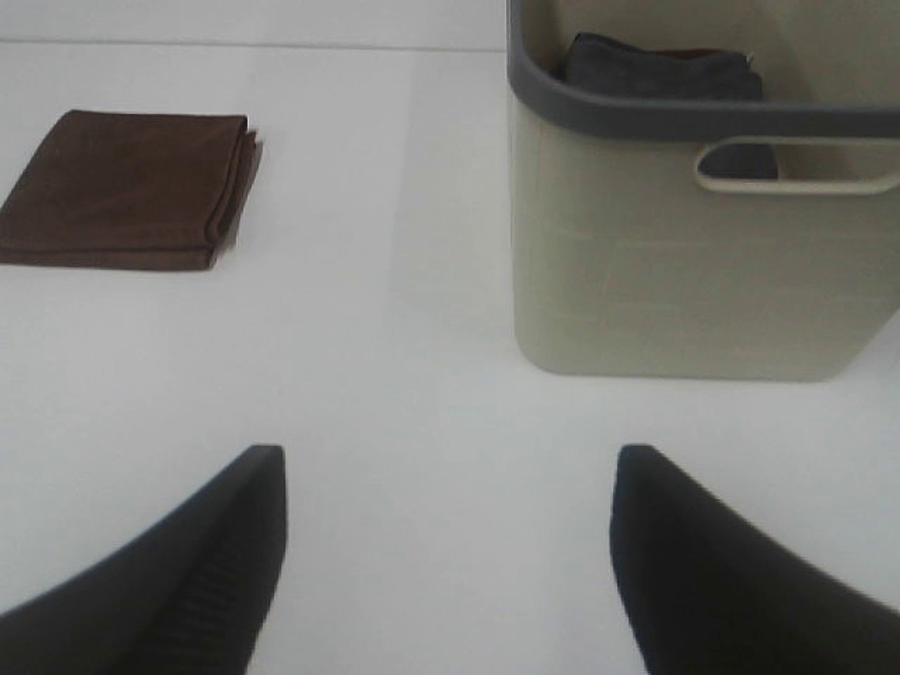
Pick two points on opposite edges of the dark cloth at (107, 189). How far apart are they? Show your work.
Real size ≈ 16.5 cm
Edges: (15, 187), (243, 194)
Size in pixels = √((243 - 15)² + (194 - 187)²) = 228 px
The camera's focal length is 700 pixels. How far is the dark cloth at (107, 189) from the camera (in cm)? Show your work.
Depth = focal length · real size / size in pixels = 700 · 16.5 / 228 = 50.7 cm
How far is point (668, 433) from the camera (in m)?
0.422
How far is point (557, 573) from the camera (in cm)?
37.4
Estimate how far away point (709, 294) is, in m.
0.369
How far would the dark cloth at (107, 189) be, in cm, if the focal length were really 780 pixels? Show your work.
Depth = focal length · real size / size in pixels = 780 · 16.5 / 228 = 56.4 cm
